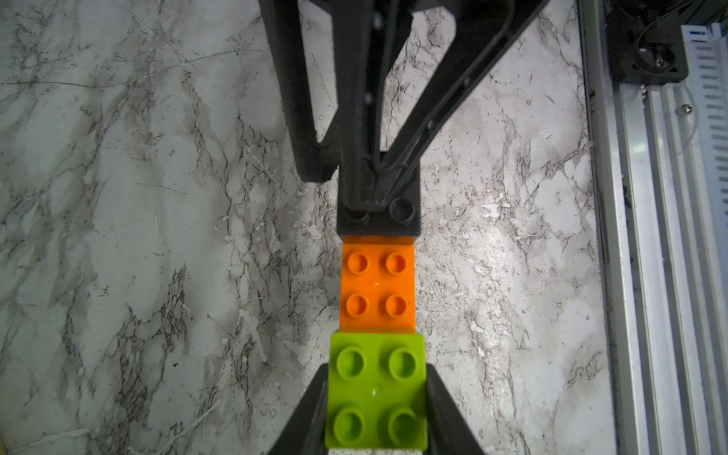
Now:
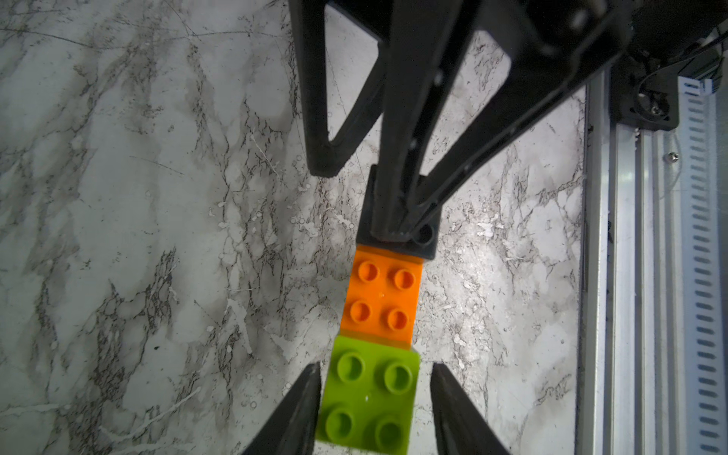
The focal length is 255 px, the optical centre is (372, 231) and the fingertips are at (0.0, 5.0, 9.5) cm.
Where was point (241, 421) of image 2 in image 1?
[262, 430]
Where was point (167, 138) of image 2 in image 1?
[169, 162]
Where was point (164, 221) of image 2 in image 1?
[173, 241]
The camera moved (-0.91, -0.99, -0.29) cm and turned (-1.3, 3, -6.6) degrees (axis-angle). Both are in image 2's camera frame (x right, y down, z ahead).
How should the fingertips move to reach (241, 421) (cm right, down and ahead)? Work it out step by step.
Match in image 1: (262, 430)
Lens distortion: small, but non-square pixels can throw off triangulation
Estimated depth ≈ 20.0 cm
Right of the camera ≈ -10.3 cm
Down from the camera ≈ 14.0 cm
From the fingertips = (right, down, depth) - fingertips = (-10.3, 14.0, 20.0) - (0.0, 5.0, 9.5) = (-10.3, 9.0, 10.5) cm
Between the fingers? no
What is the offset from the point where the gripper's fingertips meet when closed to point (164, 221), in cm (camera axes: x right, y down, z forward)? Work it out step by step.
Match in image 1: (173, 241)
Lens distortion: small
Without the rotation = (173, 241) rotated by (1.3, -3, 6.6) degrees = (151, 211)
Disparity in x = 151 - 164 = -13 px
Pixels from centre = 151 - 372 = -221 px
Depth = (focal length × move right - pixels from centre × move ahead) / disparity = (255 × (-0.91) - (-221) × (-0.29)) / (-13) = (-232.05 - 64.09) / (-13) = -296.14 / (-13) = 22.8 cm
Right of the camera = (x - centre x) × depth / focal length = (164 - 372) × 22.8 / 255 = -18.6 cm
Down from the camera = (y - centre y) × depth / focal length = (221 - 231) × 22.8 / 255 = -0.9 cm
From the fingertips = (right, down, depth) - fingertips = (-18.6, -0.9, 22.8) - (0.0, 5.0, 9.5) = (-18.6, -5.9, 13.3) cm
Between the fingers? no
